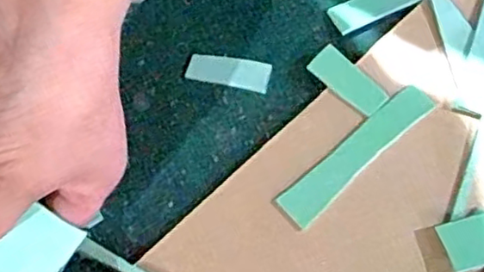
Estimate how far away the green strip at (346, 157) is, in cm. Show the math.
Endpoints: (287, 216), (423, 92)
True span ≈ 10.3 cm
Apparent span = sqrt((423 - 287)^2 + (216 - 92)^2) = 184 px
Focal length ≈ 630 px
Distance from the camera = focal length * true span / apparent span = 630 * 10.3 / 184 = 35.3 cm
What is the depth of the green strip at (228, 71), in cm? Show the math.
Endpoints: (188, 63), (269, 79)
True span ≈ 5.0 cm
Apparent span = sqrt((269 - 188)^2 + (79 - 63)^2) = 83 px
Distance from the camera = focal length * true span / apparent span = 630 * 5.0 / 83 = 38.0 cm
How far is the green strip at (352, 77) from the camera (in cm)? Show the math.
Endpoints: (316, 55), (379, 108)
True span ≈ 4.9 cm
Apparent span = sqrt((379 - 316)^2 + (108 - 55)^2) = 82 px
Distance from the camera = focal length * true span / apparent span = 630 * 4.9 / 82 = 37.6 cm
